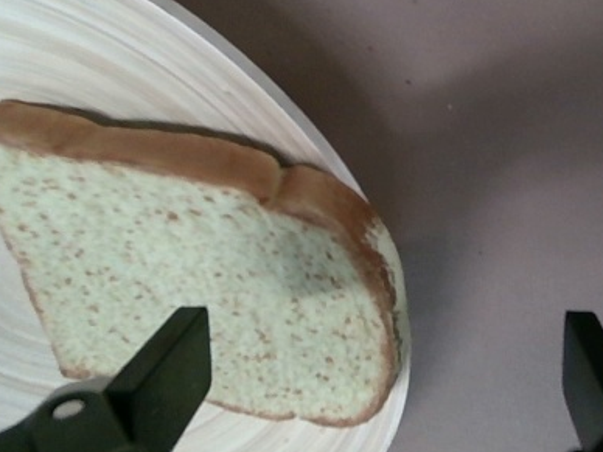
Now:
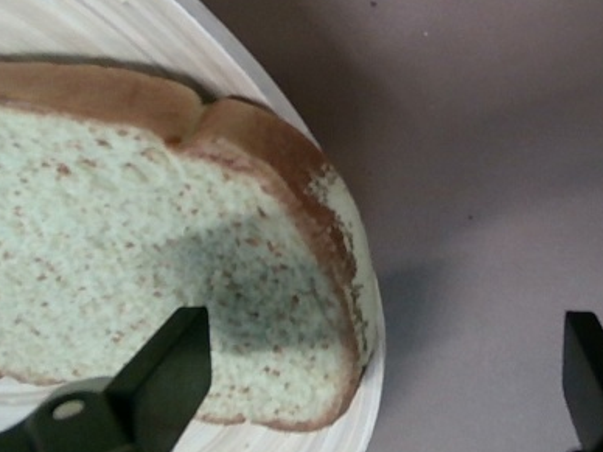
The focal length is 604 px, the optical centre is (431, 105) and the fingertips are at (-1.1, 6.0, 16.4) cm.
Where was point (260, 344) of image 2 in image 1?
[315, 355]
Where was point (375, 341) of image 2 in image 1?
[406, 353]
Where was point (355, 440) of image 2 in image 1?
[381, 436]
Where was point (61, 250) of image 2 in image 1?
[159, 276]
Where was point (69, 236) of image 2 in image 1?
[168, 266]
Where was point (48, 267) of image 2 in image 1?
[146, 289]
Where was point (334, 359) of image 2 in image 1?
[375, 368]
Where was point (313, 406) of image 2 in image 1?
[353, 405]
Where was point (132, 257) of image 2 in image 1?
[219, 284]
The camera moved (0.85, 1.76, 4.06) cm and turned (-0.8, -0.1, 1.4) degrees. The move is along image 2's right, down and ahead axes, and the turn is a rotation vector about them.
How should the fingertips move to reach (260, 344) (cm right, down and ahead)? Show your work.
Match in image 1: (315, 355)
Lens distortion: small
With the camera's turn undone = (315, 355) rotated by (0.8, 0.1, -1.4) degrees = (323, 348)
Shift in x = 323 - 260 = 63 px
Pixels from centre = 323 - 431 = -108 px
Depth = (focal length * move right - pixels from centre * move ahead) / shift = (604 * 0.85 - (-108) * 4.06) / 63 = (513.4 - (-438.48)) / 63 = 951.88 / 63 = 15.1 cm
Right of the camera = (x - centre x) * depth / focal length = (260 - 431) * 15.1 / 604 = -4.3 cm
Down from the camera = (y - centre y) * depth / focal length = (344 - 105) * 15.1 / 604 = 6.0 cm
Offset = (right, down, depth) - fingertips = (-4.3, 6.0, 15.1) - (-1.1, 6.0, 16.4) = (-3.2, 0.0, -1.3) cm
Between the fingers? maybe
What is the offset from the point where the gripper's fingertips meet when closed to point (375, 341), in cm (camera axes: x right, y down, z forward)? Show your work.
Match in image 1: (406, 353)
Lens distortion: small
With the camera's turn undone = (406, 353) rotated by (0.8, 0.1, -1.4) degrees = (413, 344)
Shift in x = 413 - 375 = 38 px
Pixels from centre = 413 - 431 = -18 px
Depth = (focal length * move right - pixels from centre * move ahead) / shift = (604 * 0.85 - (-18) * 4.06) / 38 = (513.4 - (-73.08)) / 38 = 586.48 / 38 = 15.4 cm
Right of the camera = (x - centre x) * depth / focal length = (375 - 431) * 15.4 / 604 = -1.4 cm
Down from the camera = (y - centre y) * depth / focal length = (341 - 105) * 15.4 / 604 = 6.0 cm
Offset = (right, down, depth) - fingertips = (-1.4, 6.0, 15.4) - (-1.1, 6.0, 16.4) = (-0.3, 0.0, -1.0) cm
Between the fingers? yes
